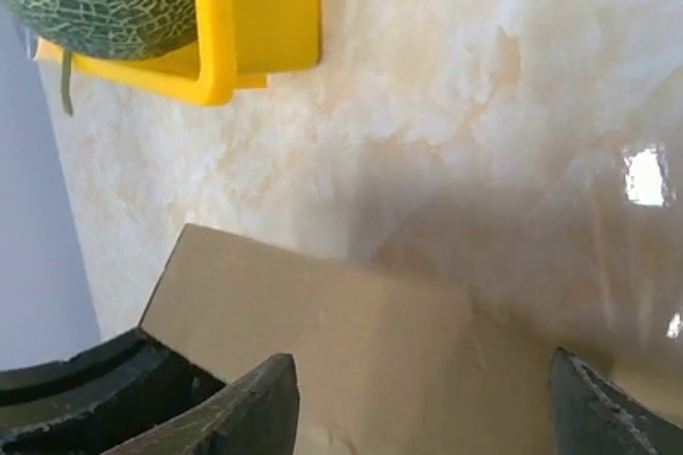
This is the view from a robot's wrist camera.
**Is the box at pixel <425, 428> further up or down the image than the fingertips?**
down

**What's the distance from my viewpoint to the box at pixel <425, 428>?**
17.7 centimeters

